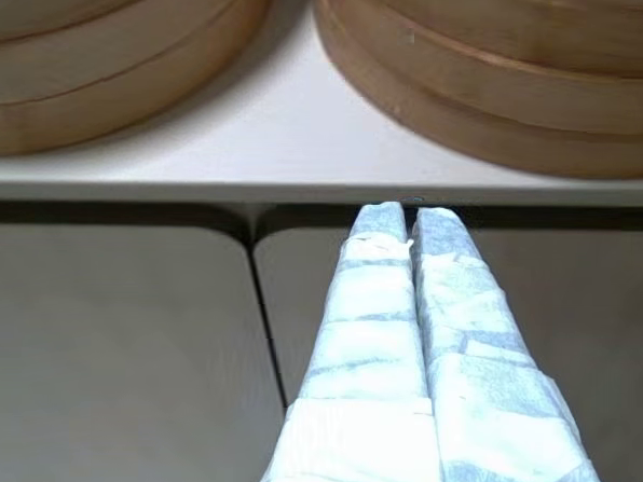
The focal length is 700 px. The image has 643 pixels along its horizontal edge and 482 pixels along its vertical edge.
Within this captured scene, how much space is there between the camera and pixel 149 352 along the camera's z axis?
518mm

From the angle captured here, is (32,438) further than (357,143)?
Yes

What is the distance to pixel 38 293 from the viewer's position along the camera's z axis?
1.480 feet

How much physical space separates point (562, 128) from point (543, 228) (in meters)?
0.07

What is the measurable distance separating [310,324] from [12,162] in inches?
7.87

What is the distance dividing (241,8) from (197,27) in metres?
0.03

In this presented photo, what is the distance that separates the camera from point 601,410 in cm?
59.7

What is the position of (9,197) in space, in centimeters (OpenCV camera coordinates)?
(-16.3, -2.2, 37.2)

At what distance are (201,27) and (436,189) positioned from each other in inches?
5.63

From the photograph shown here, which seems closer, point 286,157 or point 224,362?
point 286,157

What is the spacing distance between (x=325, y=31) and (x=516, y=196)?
134 mm

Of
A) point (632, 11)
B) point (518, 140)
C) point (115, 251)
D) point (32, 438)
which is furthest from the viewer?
point (32, 438)

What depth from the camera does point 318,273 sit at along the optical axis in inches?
15.82

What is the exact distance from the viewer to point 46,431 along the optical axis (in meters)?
0.71

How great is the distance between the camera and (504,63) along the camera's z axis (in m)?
0.29

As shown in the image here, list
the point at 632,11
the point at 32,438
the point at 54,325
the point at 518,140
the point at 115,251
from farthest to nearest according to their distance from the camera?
the point at 32,438 → the point at 54,325 → the point at 115,251 → the point at 518,140 → the point at 632,11

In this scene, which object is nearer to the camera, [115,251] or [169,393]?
[115,251]

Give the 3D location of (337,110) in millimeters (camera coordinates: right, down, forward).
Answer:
(9, -68, 366)

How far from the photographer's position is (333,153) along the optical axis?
1.159ft

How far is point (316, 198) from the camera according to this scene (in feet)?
1.15

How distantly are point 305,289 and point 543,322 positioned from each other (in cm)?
16.5

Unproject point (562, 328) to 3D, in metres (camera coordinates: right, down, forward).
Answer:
(0.164, 0.059, 0.468)

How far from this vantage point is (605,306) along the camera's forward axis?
1.450 ft
